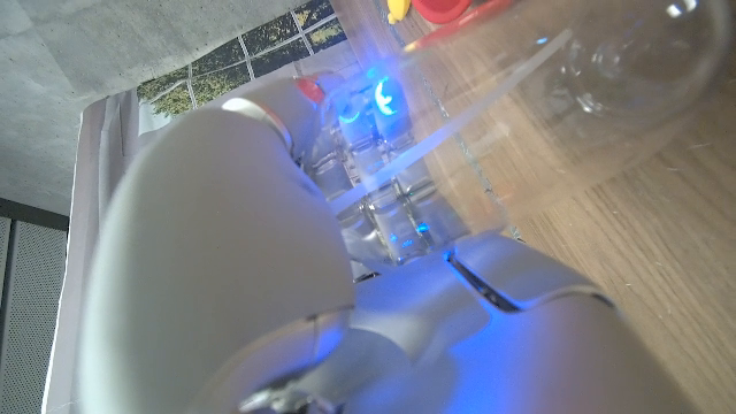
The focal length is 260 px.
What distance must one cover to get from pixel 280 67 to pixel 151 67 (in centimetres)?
48.1

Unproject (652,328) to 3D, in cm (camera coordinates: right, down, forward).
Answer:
(20.6, 7.5, 18.3)

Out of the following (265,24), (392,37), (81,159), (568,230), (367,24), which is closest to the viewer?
(568,230)

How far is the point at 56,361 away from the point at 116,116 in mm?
665

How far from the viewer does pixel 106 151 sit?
775mm

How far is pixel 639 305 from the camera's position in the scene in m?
0.186

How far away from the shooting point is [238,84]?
2.698 feet

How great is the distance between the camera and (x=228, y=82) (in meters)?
0.835

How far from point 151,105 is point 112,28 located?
21.2 centimetres

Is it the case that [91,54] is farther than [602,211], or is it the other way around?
[91,54]

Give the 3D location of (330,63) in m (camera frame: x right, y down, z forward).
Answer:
(-0.099, -0.426, 0.800)

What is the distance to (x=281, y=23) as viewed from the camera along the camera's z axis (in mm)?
912

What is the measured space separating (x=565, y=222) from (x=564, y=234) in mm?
13

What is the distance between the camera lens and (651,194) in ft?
0.508

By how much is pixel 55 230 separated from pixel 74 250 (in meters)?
0.941

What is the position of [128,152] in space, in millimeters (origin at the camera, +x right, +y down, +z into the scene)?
(-708, -168, 779)

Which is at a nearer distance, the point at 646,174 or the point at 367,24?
the point at 646,174

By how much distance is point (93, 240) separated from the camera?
2.134ft

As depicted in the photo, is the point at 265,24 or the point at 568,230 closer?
the point at 568,230

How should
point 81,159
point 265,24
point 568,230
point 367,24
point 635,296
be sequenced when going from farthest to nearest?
1. point 265,24
2. point 81,159
3. point 367,24
4. point 568,230
5. point 635,296

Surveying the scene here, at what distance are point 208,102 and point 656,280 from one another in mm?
1007

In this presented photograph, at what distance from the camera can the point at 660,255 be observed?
0.162 m

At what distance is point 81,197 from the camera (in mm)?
711
